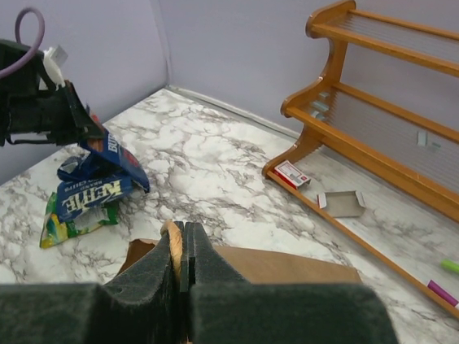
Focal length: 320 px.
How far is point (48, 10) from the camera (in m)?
0.70
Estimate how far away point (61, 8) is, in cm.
72.0
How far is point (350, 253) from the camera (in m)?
0.54
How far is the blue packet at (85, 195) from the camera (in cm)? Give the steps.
Real span ≈ 14.6 cm
Edges: (56, 203), (131, 183)
Apparent span = √((131 − 56)² + (203 − 183)²) = 78 px
Depth = focal length × real span / apparent span = 320 × 14.6 / 78 = 59.9 cm
